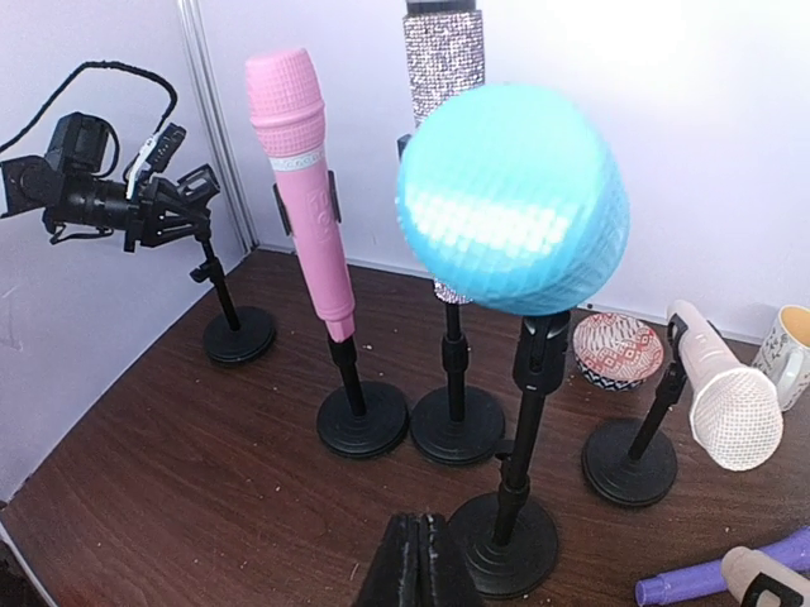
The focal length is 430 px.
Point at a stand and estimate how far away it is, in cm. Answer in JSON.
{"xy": [363, 416], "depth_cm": 47.9}
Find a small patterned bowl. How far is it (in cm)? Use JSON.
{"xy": [616, 348], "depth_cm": 52.6}
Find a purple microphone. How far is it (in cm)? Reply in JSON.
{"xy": [701, 581], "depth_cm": 27.0}
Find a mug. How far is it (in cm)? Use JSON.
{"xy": [782, 357], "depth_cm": 37.9}
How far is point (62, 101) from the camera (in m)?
0.439
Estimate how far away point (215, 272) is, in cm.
56.2
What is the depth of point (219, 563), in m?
0.357
